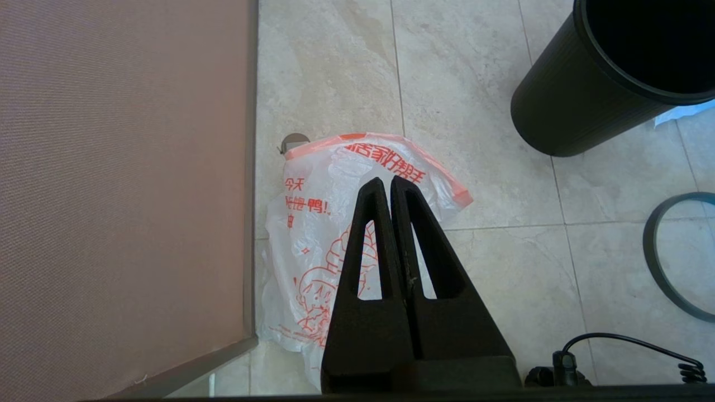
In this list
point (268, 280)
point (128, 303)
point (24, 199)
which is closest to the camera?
point (24, 199)

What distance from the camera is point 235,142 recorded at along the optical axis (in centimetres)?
59.7

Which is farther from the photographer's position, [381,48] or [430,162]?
[381,48]

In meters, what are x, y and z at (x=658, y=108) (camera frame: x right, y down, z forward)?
(0.434, -0.142, 0.513)

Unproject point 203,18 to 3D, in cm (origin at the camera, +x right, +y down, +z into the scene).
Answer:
(-20.7, -25.8, 49.3)

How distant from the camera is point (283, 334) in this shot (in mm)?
533

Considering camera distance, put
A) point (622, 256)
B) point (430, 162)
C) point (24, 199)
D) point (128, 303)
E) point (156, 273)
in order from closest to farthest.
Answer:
point (24, 199) < point (128, 303) < point (156, 273) < point (430, 162) < point (622, 256)

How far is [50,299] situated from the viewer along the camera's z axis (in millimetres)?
240

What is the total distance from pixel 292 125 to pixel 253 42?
0.194m

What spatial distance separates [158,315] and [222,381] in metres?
0.332

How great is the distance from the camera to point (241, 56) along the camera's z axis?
0.658 metres

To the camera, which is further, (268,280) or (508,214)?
(508,214)

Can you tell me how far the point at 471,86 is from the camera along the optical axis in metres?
0.790

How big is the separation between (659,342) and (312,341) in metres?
0.651

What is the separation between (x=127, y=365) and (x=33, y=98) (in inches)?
8.63

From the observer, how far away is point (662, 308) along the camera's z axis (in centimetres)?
68.6

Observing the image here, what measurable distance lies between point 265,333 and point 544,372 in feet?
1.582

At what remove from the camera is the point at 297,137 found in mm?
722

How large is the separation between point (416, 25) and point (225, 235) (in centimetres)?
63.2

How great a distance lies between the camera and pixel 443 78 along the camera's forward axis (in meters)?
0.791

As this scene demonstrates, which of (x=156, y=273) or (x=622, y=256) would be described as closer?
(x=156, y=273)

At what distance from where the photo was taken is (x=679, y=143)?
779 millimetres

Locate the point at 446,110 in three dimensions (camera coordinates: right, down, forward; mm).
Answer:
(193, -205, 770)
